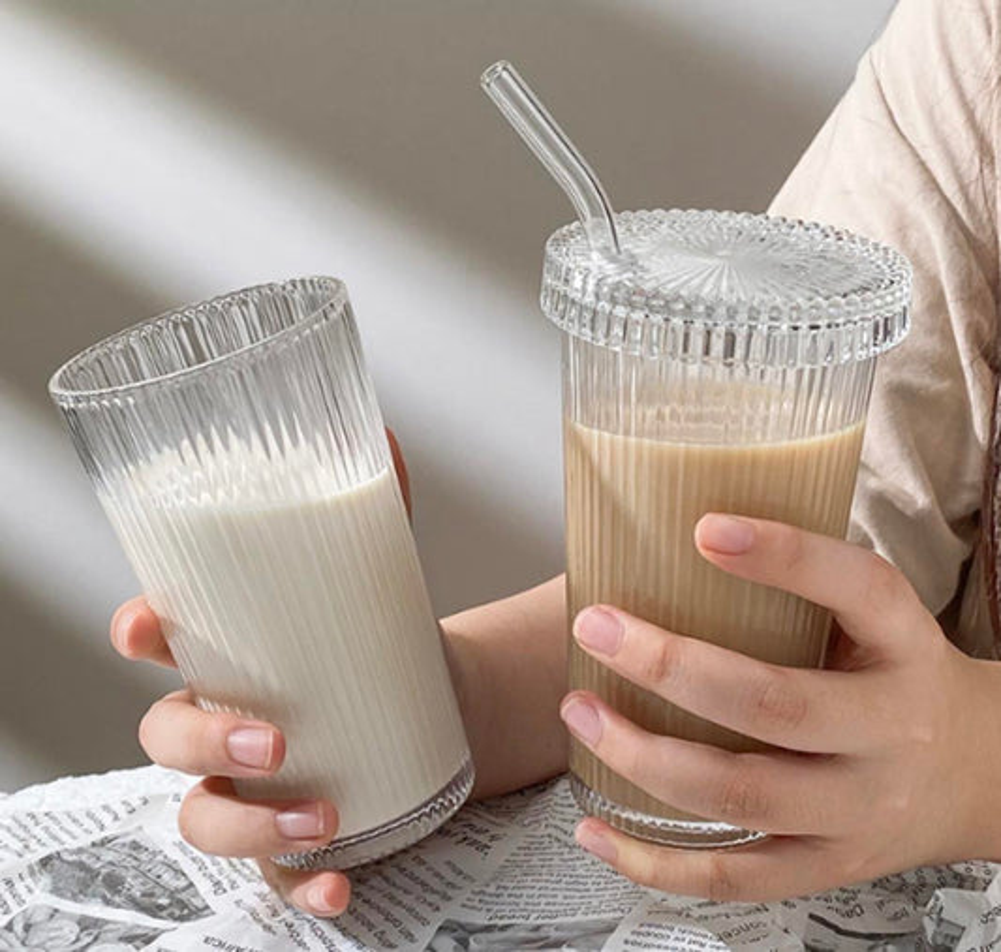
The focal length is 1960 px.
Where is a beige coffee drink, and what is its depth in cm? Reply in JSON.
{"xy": [707, 438], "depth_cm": 45.9}
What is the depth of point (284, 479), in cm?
48.1
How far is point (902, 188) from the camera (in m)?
0.67
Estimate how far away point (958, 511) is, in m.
0.68
